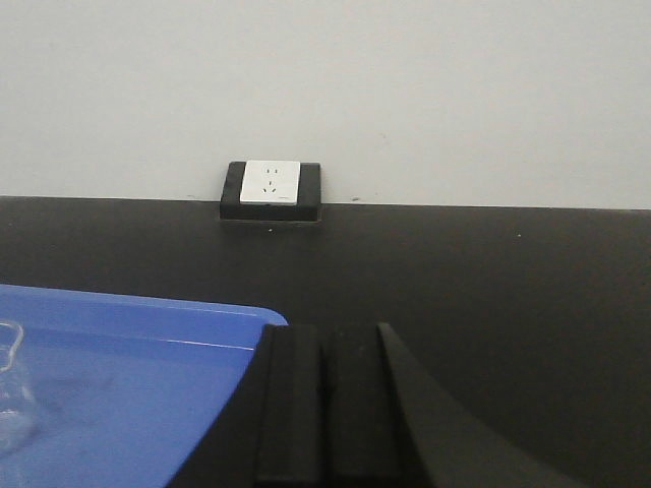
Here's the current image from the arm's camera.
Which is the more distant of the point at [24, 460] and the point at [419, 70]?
The point at [419, 70], I'd say.
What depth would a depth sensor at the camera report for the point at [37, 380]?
39.3 cm.
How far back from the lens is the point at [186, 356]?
That's 42.0 cm.
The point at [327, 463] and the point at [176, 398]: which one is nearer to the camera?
That's the point at [327, 463].
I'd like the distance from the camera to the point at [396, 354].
Around 10.0 cm.
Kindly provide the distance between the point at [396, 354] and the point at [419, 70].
Estimated: 71.4 cm.
